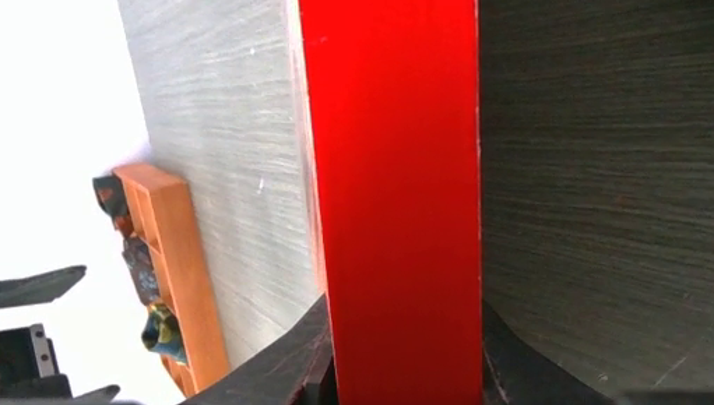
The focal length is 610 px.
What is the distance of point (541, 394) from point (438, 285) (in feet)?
0.07

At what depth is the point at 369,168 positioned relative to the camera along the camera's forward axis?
0.257ft

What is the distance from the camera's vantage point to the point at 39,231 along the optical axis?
37.50 inches

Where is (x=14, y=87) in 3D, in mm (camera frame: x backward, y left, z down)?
(-910, 479, -162)

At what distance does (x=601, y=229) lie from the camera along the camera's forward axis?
0.23 metres

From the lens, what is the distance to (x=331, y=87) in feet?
0.25

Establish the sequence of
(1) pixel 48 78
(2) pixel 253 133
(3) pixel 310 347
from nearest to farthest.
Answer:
(3) pixel 310 347
(2) pixel 253 133
(1) pixel 48 78

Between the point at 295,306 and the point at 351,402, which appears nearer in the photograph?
the point at 351,402

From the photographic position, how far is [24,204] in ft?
3.08

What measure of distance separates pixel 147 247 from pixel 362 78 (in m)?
0.86

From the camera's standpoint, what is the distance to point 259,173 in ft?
1.83

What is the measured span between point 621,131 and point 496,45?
7.2cm

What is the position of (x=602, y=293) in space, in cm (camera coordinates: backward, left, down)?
(-24.0, -10.2, 3.8)

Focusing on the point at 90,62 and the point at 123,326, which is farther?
the point at 123,326

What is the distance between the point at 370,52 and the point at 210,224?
0.69m

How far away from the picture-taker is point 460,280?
0.08 metres

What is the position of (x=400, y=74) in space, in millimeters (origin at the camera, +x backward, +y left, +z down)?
(-75, -5, -16)

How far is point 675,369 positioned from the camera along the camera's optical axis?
0.711 feet

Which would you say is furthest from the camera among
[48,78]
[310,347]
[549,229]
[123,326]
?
[123,326]

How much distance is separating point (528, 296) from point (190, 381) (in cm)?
70.8

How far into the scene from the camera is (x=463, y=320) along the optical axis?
3.27 inches

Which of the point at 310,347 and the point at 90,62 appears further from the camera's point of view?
the point at 90,62

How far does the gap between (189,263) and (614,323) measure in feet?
2.14
